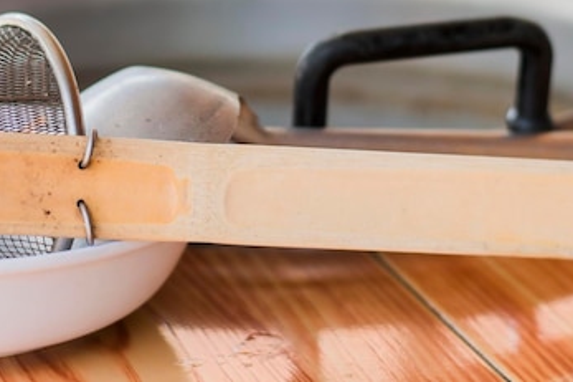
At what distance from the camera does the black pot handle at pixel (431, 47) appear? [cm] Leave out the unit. 94.9
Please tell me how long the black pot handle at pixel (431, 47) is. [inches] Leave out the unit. 4.2
